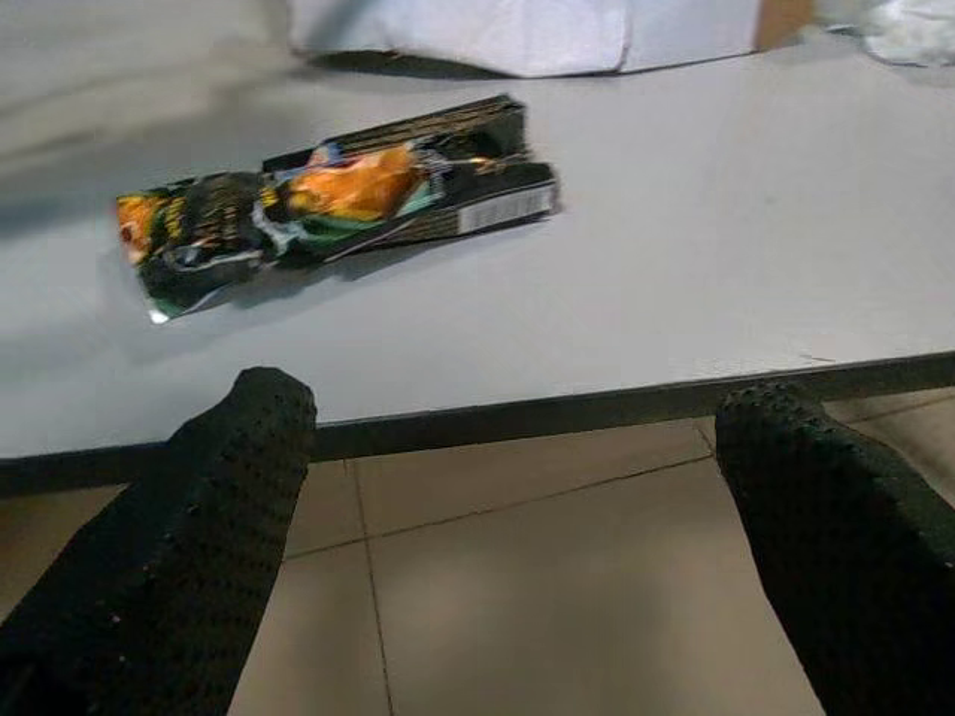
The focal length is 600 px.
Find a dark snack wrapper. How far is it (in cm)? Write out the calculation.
Pixel: (452, 172)
Endpoints: (130, 262), (531, 152)
Apparent size = √((531 - 130)² + (262 - 152)²) = 416 px
Actual size ≈ 12.7 cm
Depth = focal length × actual size / apparent size = 600 × 12.7 / 416 = 18.3 cm
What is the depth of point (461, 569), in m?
0.805
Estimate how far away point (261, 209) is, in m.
0.160
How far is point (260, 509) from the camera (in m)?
0.075
